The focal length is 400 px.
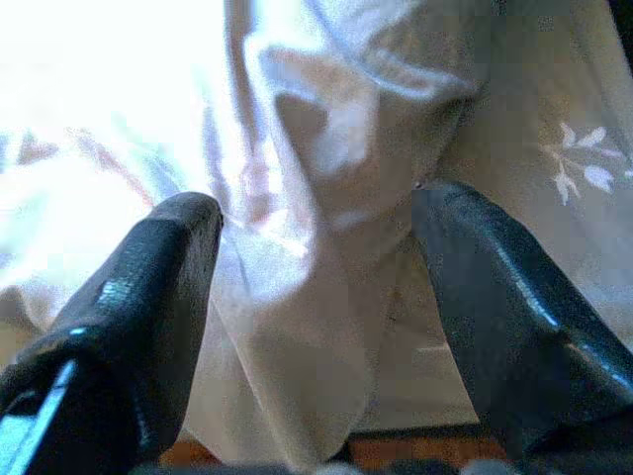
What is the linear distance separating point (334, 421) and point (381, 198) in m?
0.115

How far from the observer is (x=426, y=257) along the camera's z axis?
0.315 ft

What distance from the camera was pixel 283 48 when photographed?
203mm

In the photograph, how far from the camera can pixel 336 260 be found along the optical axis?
6.92 inches

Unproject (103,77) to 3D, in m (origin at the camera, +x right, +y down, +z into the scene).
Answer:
(-0.120, -0.090, 0.227)

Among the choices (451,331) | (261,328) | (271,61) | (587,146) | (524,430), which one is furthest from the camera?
(587,146)

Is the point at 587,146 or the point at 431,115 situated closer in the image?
the point at 431,115

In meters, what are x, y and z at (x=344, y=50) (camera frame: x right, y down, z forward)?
(0.017, -0.095, 0.205)

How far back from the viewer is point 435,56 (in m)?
0.232

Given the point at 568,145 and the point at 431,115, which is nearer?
the point at 431,115

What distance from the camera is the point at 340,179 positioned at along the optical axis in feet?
0.619

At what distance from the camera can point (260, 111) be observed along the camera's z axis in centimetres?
19.2

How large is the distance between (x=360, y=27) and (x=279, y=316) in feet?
0.526

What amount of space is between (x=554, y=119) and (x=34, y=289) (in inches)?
15.30

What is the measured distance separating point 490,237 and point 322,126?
13.7cm

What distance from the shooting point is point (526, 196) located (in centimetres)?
31.6

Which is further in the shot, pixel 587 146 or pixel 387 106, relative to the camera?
pixel 587 146

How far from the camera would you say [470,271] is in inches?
2.86

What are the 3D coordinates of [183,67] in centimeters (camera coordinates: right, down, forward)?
(-7.1, -9.1, 21.8)

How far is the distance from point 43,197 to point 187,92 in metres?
0.093

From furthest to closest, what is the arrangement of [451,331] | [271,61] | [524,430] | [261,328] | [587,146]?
1. [587,146]
2. [271,61]
3. [261,328]
4. [451,331]
5. [524,430]

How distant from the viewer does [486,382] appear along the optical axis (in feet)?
0.231

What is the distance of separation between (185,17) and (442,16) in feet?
0.503
